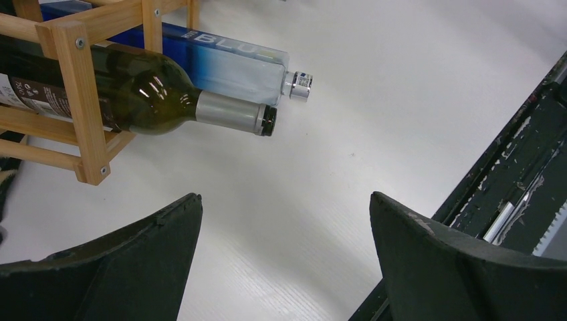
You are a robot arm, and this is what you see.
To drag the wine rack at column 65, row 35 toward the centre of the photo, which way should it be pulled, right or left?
right
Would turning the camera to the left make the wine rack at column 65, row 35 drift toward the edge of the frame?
no
